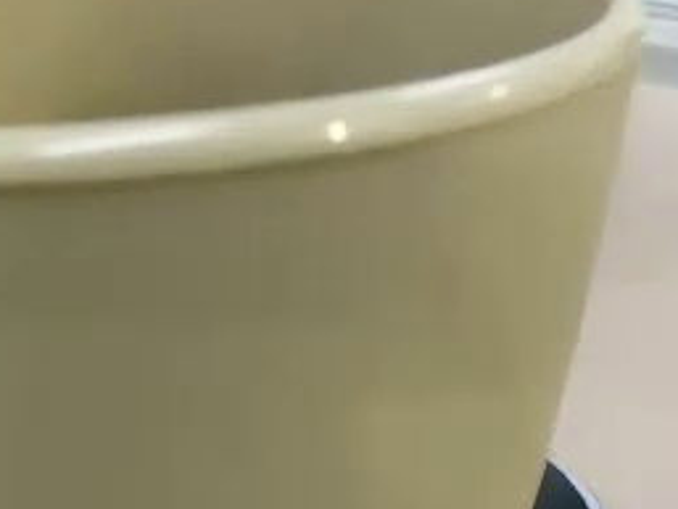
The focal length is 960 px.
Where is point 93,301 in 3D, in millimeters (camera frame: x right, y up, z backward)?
(-13, -2, -50)

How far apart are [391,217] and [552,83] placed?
0.52 inches

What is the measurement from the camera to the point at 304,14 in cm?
10.7

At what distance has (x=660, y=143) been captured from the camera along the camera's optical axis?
0.541m

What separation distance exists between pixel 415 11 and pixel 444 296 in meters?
0.051

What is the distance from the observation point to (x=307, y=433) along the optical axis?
5.8 cm

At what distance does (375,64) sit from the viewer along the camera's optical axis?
0.106 m

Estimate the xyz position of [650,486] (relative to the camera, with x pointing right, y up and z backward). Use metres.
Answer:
(0.102, -0.072, -0.292)

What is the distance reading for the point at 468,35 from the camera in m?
0.096

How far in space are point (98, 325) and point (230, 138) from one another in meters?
0.013

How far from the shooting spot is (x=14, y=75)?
0.107 metres

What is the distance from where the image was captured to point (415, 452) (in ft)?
0.210

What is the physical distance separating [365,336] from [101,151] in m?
0.019

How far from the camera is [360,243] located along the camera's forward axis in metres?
0.053

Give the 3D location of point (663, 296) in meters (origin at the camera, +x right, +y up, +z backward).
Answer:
(0.139, -0.016, -0.392)

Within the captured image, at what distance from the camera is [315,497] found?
0.202 ft

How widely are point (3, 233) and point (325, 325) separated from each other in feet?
0.062
